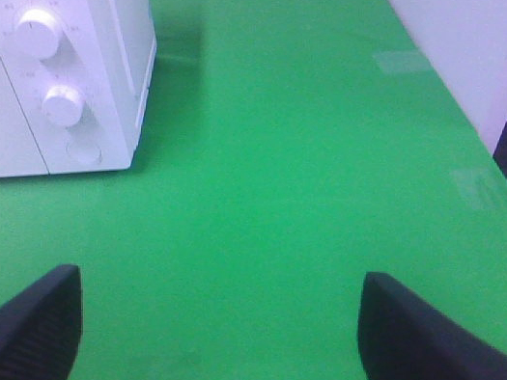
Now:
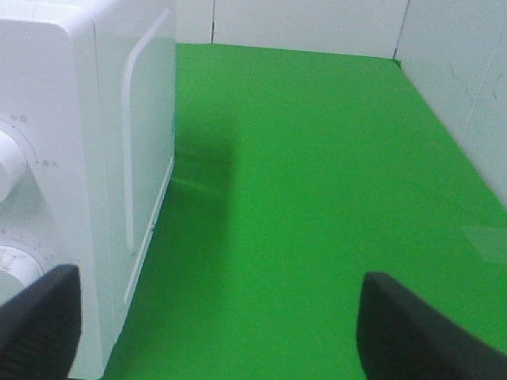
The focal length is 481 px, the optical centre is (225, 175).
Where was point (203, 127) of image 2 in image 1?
[176, 13]
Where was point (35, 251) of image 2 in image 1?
[77, 86]
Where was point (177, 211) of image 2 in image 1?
[164, 76]
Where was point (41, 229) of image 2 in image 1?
[77, 70]
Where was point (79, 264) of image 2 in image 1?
[102, 90]
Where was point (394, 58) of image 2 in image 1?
out of view
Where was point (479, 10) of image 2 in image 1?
out of view
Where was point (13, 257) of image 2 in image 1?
[66, 90]
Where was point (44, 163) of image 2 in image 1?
[72, 29]
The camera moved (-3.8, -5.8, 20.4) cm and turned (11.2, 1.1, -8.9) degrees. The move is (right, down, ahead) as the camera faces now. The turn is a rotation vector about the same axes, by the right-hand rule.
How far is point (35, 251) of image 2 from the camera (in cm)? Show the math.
In image 1: (77, 86)
Lens distortion: small
With the camera's turn undone = (77, 86) rotated by (-11.2, -1.1, 8.9) degrees = (78, 158)
Shift in y = 158 - 251 = -93 px
Pixels from centre = 158 - 175 = -17 px
Depth = (focal length * move down - pixels from centre * move ahead) / shift = (481 * (-5.8) - (-17) * 20.4) / (-93) = (-2789.8 - (-346.8)) / (-93) = -2443 / (-93) = 26.3 cm
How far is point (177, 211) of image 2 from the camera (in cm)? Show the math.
In image 1: (164, 76)
Lens distortion: small
With the camera's turn undone = (164, 76) rotated by (-11.2, -1.1, 8.9) degrees = (165, 162)
Shift in y = 162 - 211 = -49 px
Pixels from centre = 162 - 175 = -13 px
Depth = (focal length * move down - pixels from centre * move ahead) / shift = (481 * (-5.8) - (-13) * 20.4) / (-49) = (-2789.8 - (-265.2)) / (-49) = -2524.6 / (-49) = 51.5 cm
